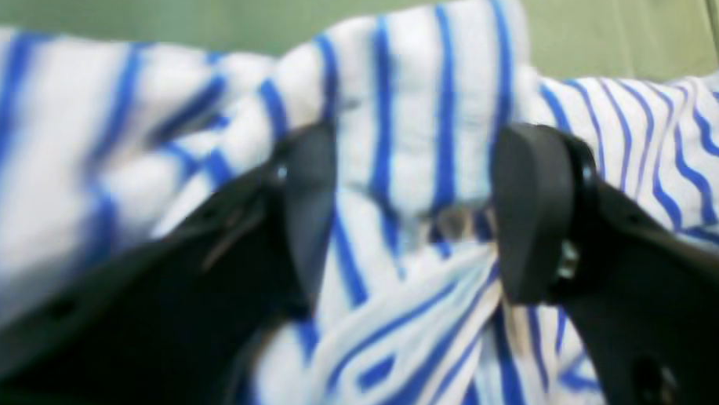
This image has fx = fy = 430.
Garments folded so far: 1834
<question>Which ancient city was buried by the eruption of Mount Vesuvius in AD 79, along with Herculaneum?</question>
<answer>Pompeii was buried along with Herculaneum when Vesuvius erupted in AD 79.</answer>
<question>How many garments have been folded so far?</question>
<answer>1834 garments</answer>
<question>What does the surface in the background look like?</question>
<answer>A plain, dull green surface</answer>
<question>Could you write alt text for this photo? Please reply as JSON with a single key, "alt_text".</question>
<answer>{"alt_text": "Close-up of crumpled white fabric with blue stripes between two dark gripper fingers"}</answer>
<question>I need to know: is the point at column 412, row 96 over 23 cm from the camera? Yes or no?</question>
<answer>No</answer>
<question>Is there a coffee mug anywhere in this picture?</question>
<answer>No, there isn't a coffee mug in view.</answer>
